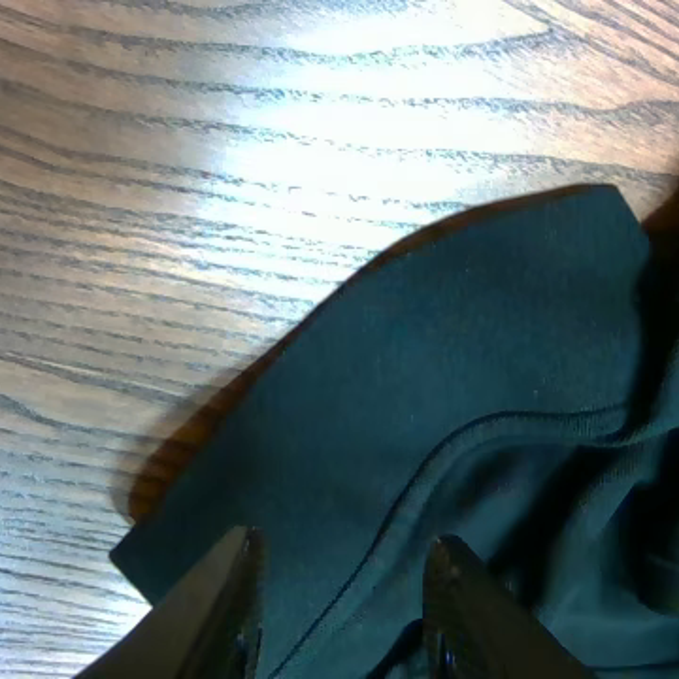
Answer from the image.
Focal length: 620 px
Compute the lateral displacement of the dark fabric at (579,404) from the center of the fingertips. (Unit: cm) Number only. Count right as positive.
Answer:
6.2
I want to know how far the dark fabric is from the camera. (Unit: cm) Number only.
Answer:
16.1
